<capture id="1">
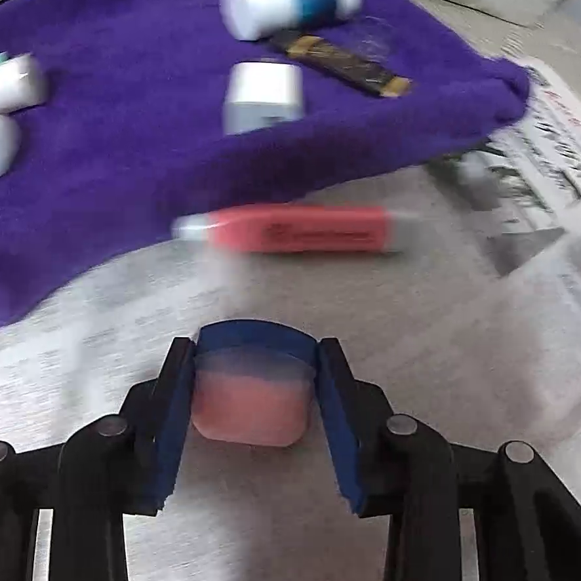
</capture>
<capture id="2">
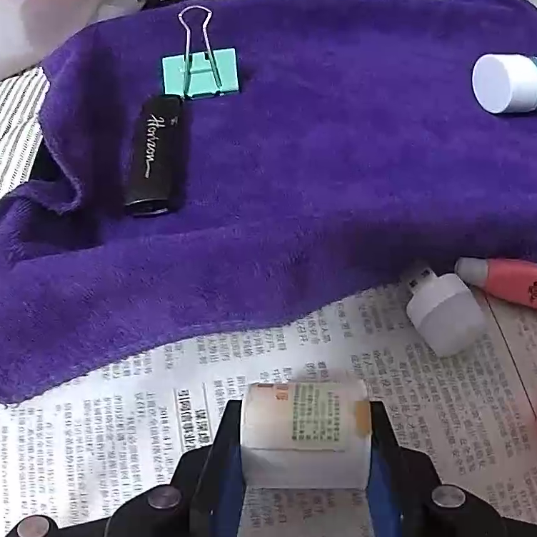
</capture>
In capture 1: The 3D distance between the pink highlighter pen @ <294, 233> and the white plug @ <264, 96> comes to 5.5 cm.
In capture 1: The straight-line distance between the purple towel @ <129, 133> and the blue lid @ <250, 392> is 12.7 cm.
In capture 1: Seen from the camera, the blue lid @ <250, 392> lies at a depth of 10.5 cm.
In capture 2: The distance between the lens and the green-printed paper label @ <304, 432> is 9.9 cm.
